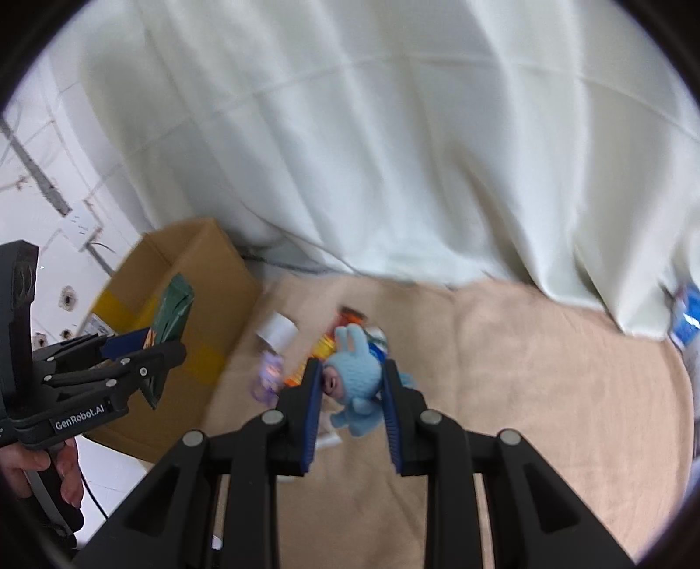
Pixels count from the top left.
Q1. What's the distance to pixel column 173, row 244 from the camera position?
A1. The depth is 384 mm.

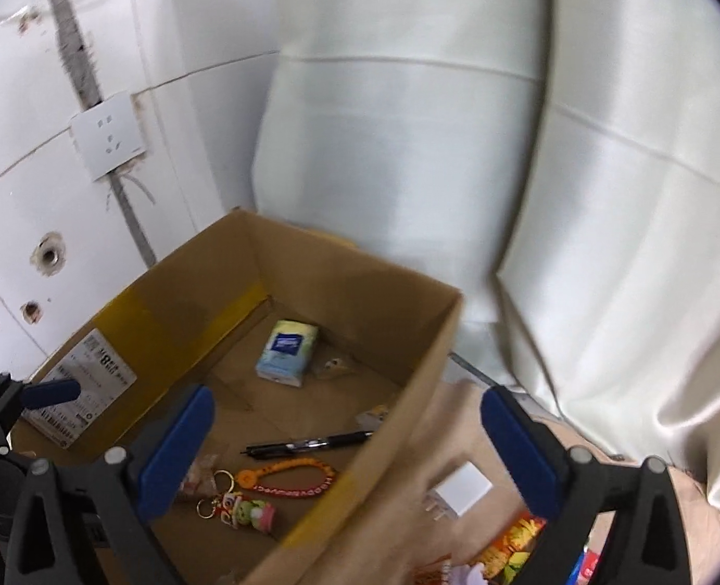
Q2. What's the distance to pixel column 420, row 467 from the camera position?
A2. The depth is 241 mm.

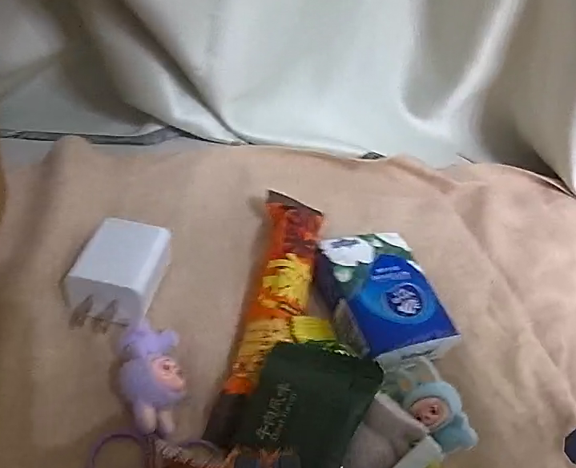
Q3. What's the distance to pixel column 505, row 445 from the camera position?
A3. The depth is 206 mm.

